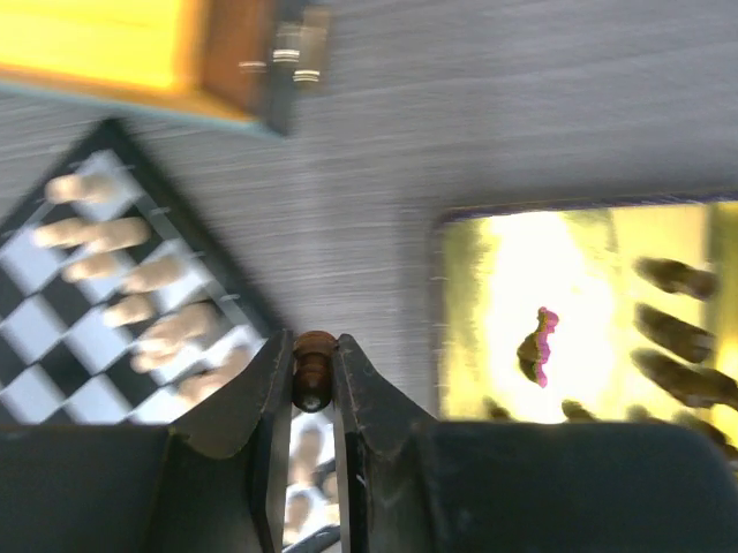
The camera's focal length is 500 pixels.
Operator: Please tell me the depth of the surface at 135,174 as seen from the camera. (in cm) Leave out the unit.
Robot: 27.2
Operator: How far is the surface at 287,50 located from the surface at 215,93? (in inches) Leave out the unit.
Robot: 3.4
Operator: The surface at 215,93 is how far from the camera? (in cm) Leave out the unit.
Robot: 15.3
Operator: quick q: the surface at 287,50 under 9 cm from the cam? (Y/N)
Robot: N
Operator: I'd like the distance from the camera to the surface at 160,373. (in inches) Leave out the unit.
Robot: 11.4
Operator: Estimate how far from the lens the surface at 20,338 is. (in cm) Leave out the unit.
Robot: 29.1
